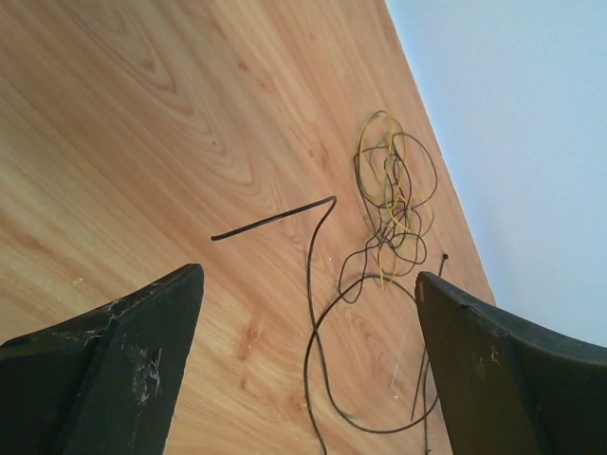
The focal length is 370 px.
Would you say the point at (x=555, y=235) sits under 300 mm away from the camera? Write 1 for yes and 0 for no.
0
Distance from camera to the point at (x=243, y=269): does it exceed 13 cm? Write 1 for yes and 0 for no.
1
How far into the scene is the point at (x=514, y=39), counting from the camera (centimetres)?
44.7 cm
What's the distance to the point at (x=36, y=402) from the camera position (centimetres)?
6.1 cm
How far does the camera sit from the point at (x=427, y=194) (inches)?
21.3 in
